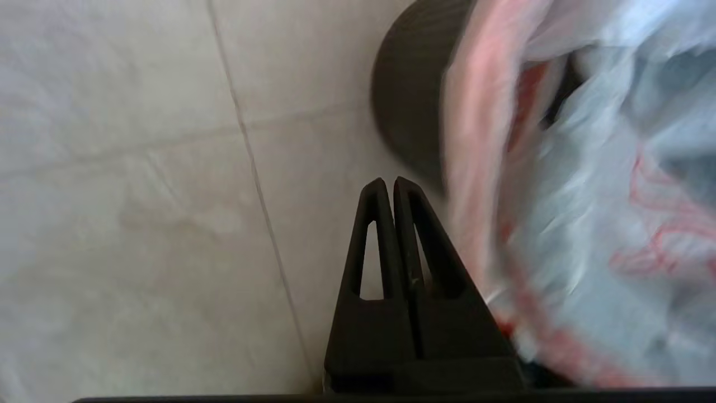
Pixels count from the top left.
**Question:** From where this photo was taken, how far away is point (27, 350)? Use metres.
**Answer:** 0.363 meters

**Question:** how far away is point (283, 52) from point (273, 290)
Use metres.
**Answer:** 0.258 meters

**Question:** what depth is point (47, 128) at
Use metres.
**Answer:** 0.300 meters

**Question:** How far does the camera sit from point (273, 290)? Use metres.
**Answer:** 0.425 meters

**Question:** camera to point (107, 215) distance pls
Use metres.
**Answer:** 0.340 meters

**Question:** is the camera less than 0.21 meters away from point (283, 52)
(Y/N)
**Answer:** N

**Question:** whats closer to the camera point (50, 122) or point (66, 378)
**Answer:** point (50, 122)

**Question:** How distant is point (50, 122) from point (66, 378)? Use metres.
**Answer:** 0.274 meters

